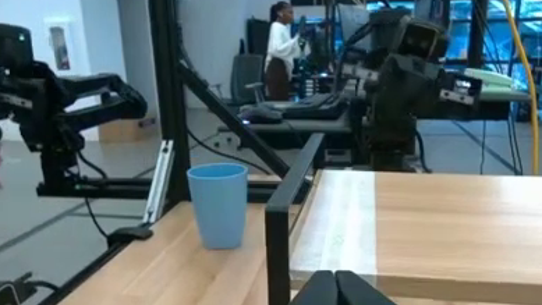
Q: Jaw opening for the blue cup?
A: 68 millimeters.
Q: Measure the blue cup for me, longest side.
A: 117 millimeters.
Q: Depth of the blue cup from the viewer?
A: 580 millimeters.
